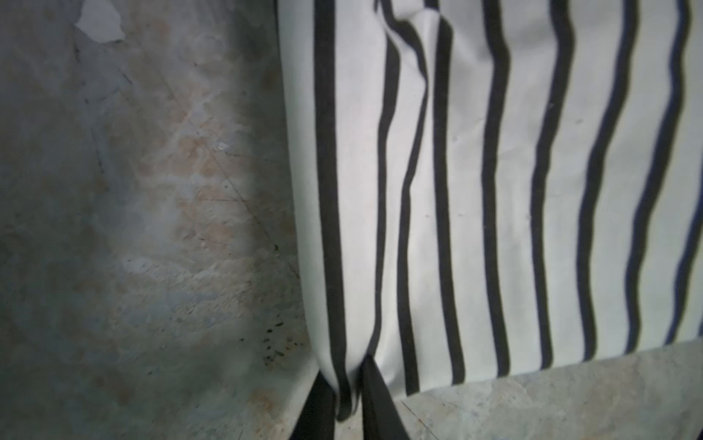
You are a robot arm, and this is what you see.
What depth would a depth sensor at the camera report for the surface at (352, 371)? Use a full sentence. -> The picture puts the surface at (352, 371) at a depth of 8.8 cm.
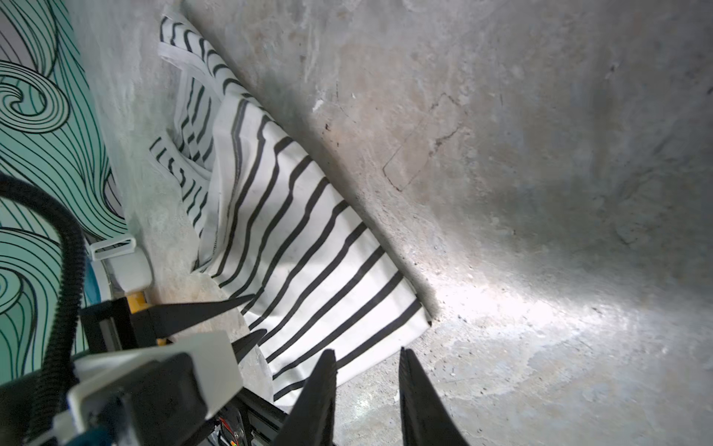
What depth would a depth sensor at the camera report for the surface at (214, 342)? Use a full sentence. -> The picture puts the surface at (214, 342) at a depth of 12.3 cm.
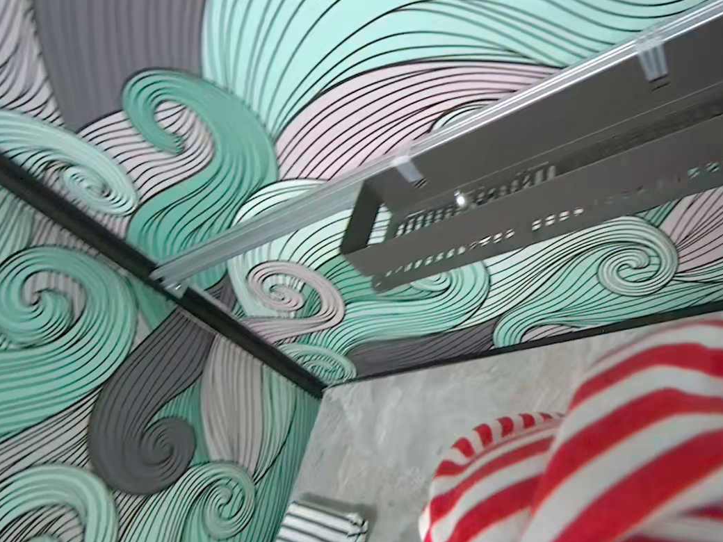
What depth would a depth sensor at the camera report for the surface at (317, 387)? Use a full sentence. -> The picture puts the surface at (317, 387) at a depth of 108.8 cm.
